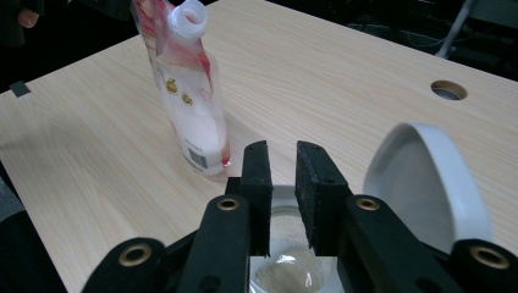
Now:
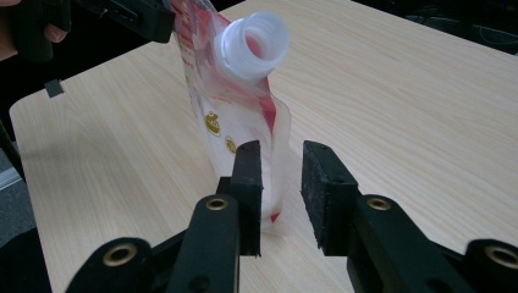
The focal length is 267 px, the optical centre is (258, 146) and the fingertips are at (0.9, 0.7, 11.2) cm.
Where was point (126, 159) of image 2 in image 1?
[99, 141]
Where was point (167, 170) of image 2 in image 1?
[138, 146]
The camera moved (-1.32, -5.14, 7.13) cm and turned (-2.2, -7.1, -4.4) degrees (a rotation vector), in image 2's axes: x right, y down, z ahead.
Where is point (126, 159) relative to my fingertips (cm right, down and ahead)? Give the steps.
In image 1: (99, 141)
Lens distortion: small
Corrected for the turn = (99, 141) rotated by (2.2, 7.1, 4.4) degrees = (142, 121)
Disparity in y = 121 − 159 = -38 px
Pixels from centre = 121 − 146 = -25 px
Depth = (focal length × move down − pixels from centre × move ahead) / disparity = (267 × (-5.14) − (-25) × 7.13) / (-38) = (-1372.38 − (-178.25)) / (-38) = -1194.13 / (-38) = 31.4 cm
Right of the camera = (x − centre x) × depth / focal length = (126 − 258) × 31.4 / 267 = -15.5 cm
Down from the camera = (y − centre y) × depth / focal length = (159 − 146) × 31.4 / 267 = 1.5 cm
Offset = (right, down, depth) − fingertips = (-15.5, 1.5, 31.4) − (0.9, 0.7, 11.2) = (-16.4, 0.8, 20.2) cm
Would closing now pinch that exact spot? no
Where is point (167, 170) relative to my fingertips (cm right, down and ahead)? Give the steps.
In image 1: (138, 146)
Lens distortion: small
Corrected for the turn = (138, 146) rotated by (2.2, 7.1, 4.4) degrees = (176, 128)
Disparity in y = 128 − 170 = -42 px
Pixels from centre = 128 − 146 = -18 px
Depth = (focal length × move down − pixels from centre × move ahead) / disparity = (267 × (-5.14) − (-18) × 7.13) / (-42) = (-1372.38 − (-128.34)) / (-42) = -1244.04 / (-42) = 29.6 cm
Right of the camera = (x − centre x) × depth / focal length = (167 − 258) × 29.6 / 267 = -10.1 cm
Down from the camera = (y − centre y) × depth / focal length = (170 − 146) × 29.6 / 267 = 2.7 cm
Offset = (right, down, depth) − fingertips = (-10.1, 2.7, 29.6) − (0.9, 0.7, 11.2) = (-11.0, 2.0, 18.4) cm
Would closing now pinch that exact spot? no
